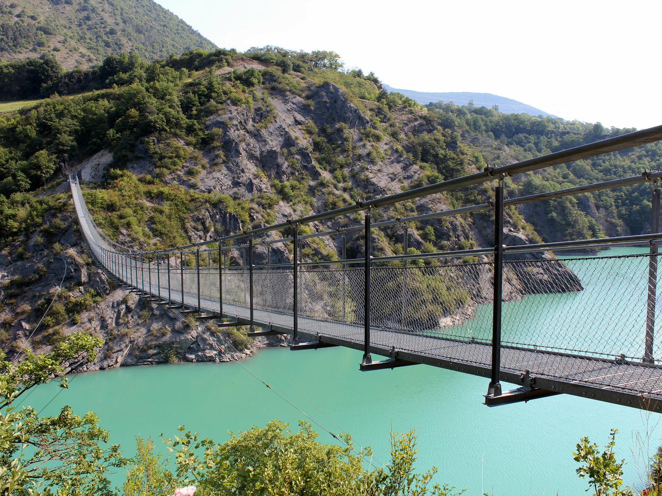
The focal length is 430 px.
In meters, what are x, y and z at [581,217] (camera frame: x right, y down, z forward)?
(17.04, -2.09, 30.18)

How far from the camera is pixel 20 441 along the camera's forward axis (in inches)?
192

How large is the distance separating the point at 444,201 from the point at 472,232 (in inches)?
123

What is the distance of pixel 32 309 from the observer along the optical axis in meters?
18.5

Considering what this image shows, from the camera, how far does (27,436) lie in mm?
6078

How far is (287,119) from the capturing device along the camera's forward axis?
102 feet

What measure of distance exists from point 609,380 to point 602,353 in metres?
0.35

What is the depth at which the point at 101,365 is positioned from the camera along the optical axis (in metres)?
17.7

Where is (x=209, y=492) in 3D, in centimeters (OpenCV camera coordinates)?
(-202, 407, 716)

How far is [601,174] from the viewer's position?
3151 centimetres

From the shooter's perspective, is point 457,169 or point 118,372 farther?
point 457,169

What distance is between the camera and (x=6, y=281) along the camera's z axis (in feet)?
62.2

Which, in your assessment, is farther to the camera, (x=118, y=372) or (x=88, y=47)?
(x=88, y=47)

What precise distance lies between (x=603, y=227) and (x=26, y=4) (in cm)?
9831

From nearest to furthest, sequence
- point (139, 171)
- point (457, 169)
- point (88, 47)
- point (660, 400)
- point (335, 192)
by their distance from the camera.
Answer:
point (660, 400) → point (139, 171) → point (335, 192) → point (457, 169) → point (88, 47)

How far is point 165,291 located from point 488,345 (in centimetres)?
821

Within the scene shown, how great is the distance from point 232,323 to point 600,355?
11.5ft

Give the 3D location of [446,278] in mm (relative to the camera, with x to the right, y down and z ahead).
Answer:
(620, 164, 2357)

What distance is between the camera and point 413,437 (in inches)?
237

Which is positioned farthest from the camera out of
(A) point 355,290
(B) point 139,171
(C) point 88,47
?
(C) point 88,47

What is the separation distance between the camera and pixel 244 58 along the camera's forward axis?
121 feet

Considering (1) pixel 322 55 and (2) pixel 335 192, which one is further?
(1) pixel 322 55

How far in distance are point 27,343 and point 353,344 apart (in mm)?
19971
